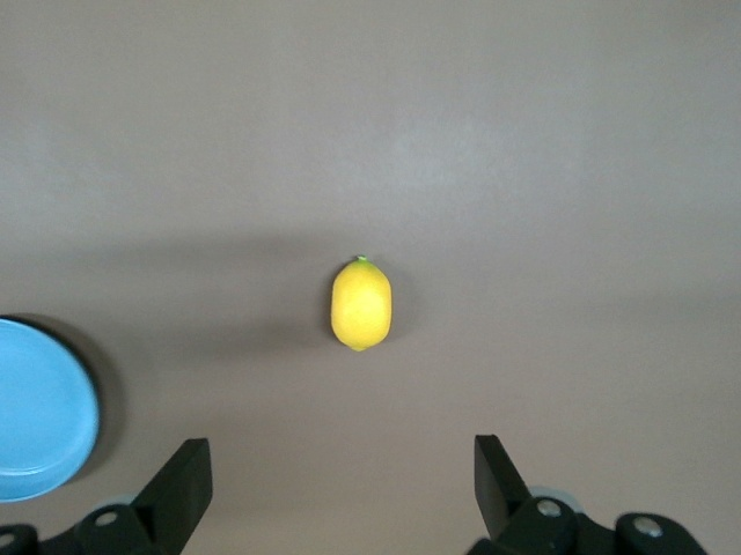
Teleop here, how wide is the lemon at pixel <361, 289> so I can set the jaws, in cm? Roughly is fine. Side to side, the width of the lemon at pixel <361, 289> is about 5 centimetres.
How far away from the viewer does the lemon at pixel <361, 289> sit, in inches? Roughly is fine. The depth of the lemon at pixel <361, 289> is 16 inches.
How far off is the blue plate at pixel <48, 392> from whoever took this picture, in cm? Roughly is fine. The z-distance from the camera to the blue plate at pixel <48, 392> is 46 centimetres.
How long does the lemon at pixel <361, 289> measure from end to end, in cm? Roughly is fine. At its longest, the lemon at pixel <361, 289> measures roughly 9 centimetres.
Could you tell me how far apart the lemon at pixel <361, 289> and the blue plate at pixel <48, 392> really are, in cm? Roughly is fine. Taking depth into account, the lemon at pixel <361, 289> and the blue plate at pixel <48, 392> are 35 centimetres apart.
